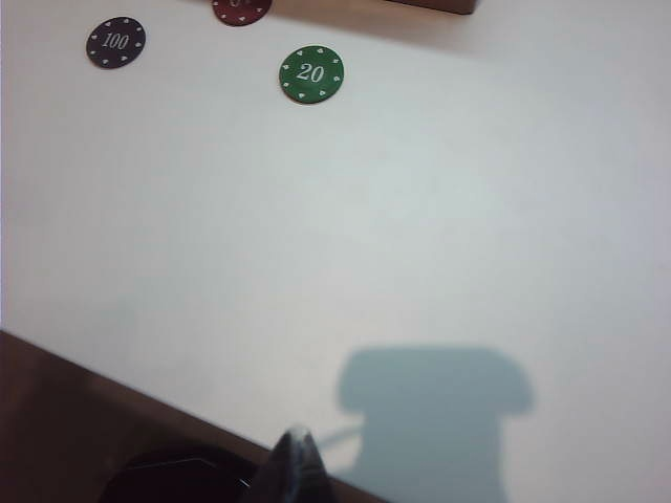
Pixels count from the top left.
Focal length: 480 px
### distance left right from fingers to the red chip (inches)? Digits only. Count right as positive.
-2.5

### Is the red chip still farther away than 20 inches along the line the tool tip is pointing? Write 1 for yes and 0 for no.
0

